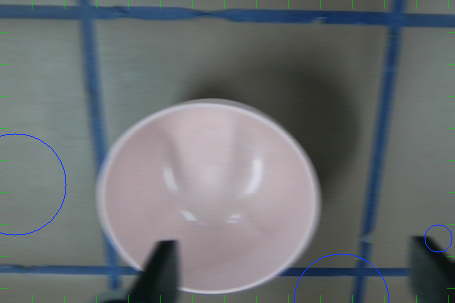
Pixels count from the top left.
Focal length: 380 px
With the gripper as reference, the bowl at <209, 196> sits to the left.
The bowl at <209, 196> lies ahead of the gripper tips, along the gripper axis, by 166 millimetres.
